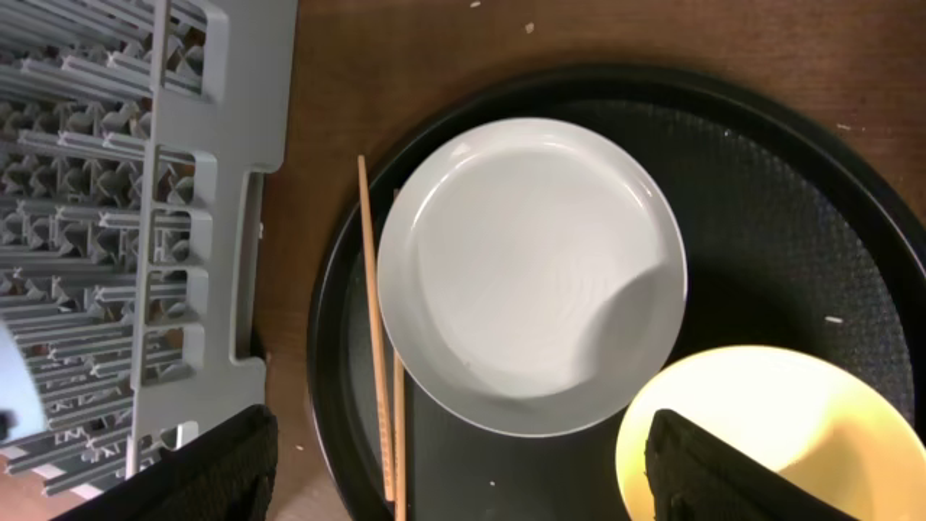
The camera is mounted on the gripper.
L/R offset to the pale plate at 531,253 from the tips?
A: 4.4 centimeters left
B: 4.4 centimeters right

B

How far must the jaws travel forward to reach the level of the pale plate at 531,253?
A: 19.5 centimeters
B: 38.2 centimeters
C: 27.3 centimeters

A

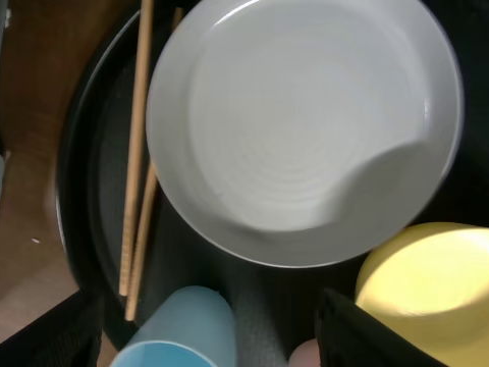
L/R offset to the pale plate at 304,108 from the tips?
A: 6.3 centimeters right
B: 6.3 centimeters left

A

How far must the jaws travel forward to reach the level of the pale plate at 304,108?
A: 7.3 centimeters
B: 14.6 centimeters
C: 1.8 centimeters
D: 3.7 centimeters

B

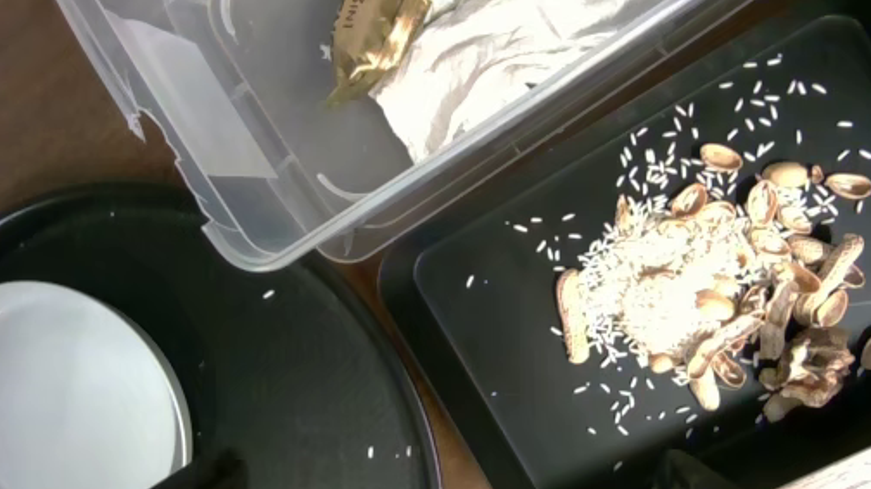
L/R offset to the plate at 49,419 from the tips?
A: 25.1 centimeters left
B: 25.1 centimeters right

A

How far must the jaws travel forward to reach the level of the plate at 49,419?
A: 20.6 centimeters
B: 13.6 centimeters

A

